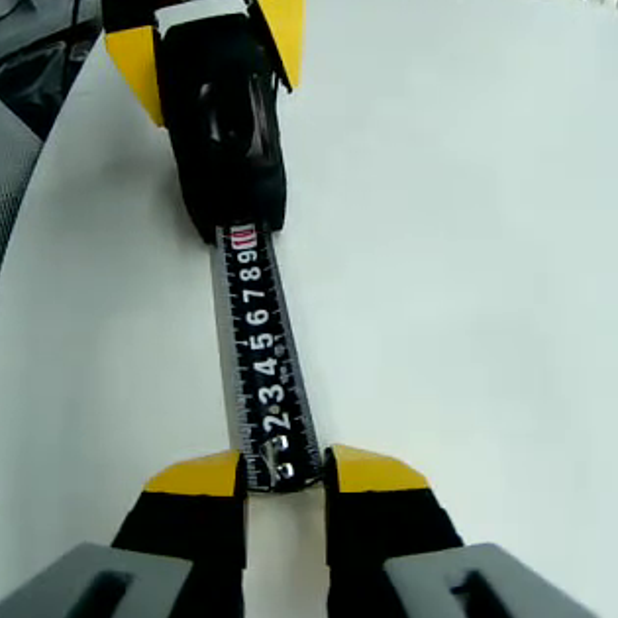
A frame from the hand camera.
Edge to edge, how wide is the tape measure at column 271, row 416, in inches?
1.0 in
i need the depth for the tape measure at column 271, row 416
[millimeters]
122 mm
